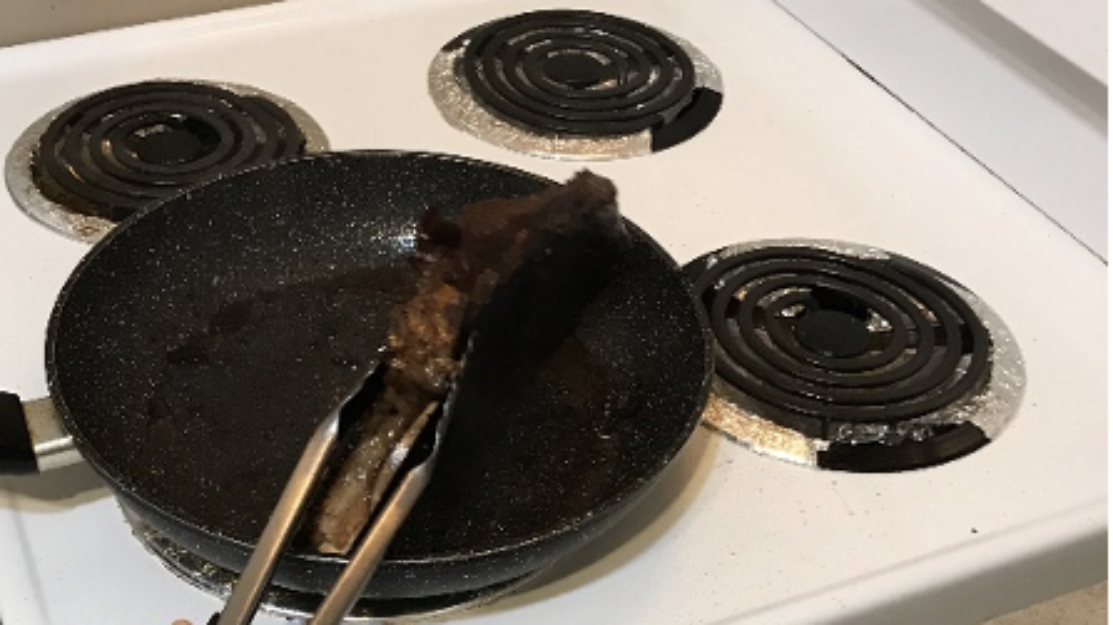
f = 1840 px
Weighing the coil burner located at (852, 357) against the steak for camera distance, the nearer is the steak.
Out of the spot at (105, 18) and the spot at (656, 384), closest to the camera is the spot at (656, 384).
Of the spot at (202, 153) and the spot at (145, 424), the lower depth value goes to the spot at (145, 424).
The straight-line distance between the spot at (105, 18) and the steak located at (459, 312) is 52 centimeters.
